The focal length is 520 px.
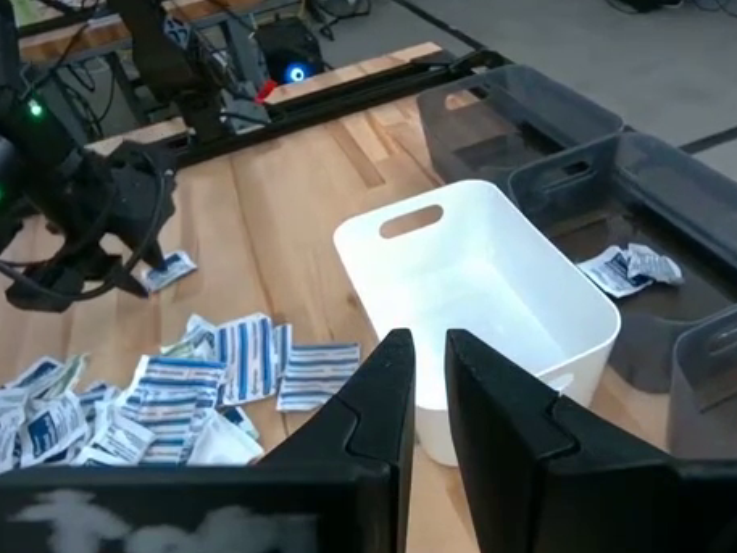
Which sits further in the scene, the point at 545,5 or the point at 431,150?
the point at 545,5

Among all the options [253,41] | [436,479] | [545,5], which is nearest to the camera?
[436,479]

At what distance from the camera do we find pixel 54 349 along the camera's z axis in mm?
497

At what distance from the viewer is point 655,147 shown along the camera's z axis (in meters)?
0.420

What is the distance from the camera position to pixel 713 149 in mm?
2000

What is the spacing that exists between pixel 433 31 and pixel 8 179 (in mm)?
3553

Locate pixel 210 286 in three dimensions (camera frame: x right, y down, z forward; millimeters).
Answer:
(-155, 9, 523)

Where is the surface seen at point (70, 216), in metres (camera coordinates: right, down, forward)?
(-0.232, -0.047, 0.415)

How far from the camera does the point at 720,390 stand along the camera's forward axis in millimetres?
329

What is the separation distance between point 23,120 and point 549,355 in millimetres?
403

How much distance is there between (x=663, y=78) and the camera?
8.151 feet

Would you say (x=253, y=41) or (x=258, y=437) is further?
(x=253, y=41)

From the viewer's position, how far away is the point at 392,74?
2.643ft

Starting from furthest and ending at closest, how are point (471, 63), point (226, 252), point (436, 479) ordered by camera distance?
point (471, 63) → point (226, 252) → point (436, 479)

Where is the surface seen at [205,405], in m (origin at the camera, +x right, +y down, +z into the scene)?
(-0.122, 0.097, 0.401)

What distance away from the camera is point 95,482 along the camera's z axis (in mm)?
35

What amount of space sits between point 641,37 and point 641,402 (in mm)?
3234

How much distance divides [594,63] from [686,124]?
800 millimetres

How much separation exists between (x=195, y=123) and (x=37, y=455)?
468mm

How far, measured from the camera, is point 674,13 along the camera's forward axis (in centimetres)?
304.4

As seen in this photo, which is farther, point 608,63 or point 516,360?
point 608,63

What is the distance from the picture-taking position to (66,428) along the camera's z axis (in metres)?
0.405

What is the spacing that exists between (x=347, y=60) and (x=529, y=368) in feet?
10.693
